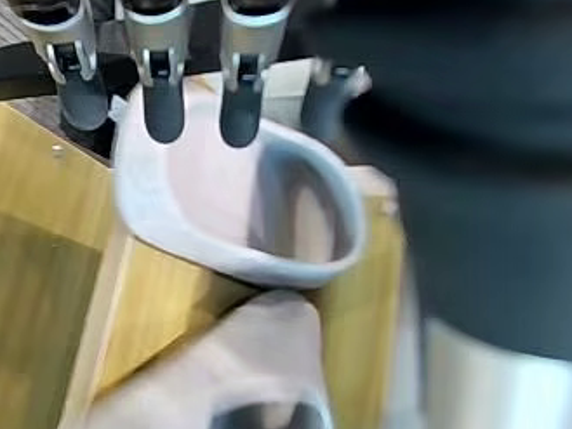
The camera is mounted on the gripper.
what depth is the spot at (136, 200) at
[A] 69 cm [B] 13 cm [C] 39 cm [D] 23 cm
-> [D] 23 cm
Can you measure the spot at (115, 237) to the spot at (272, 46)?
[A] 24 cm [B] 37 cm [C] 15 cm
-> [C] 15 cm
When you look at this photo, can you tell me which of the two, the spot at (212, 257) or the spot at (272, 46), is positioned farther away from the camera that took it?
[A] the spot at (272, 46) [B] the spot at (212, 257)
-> [B] the spot at (212, 257)
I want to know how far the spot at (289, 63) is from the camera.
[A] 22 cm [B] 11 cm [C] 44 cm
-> [A] 22 cm
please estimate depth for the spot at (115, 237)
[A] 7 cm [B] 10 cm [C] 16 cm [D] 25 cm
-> [D] 25 cm
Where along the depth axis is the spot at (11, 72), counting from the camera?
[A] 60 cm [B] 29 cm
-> [B] 29 cm
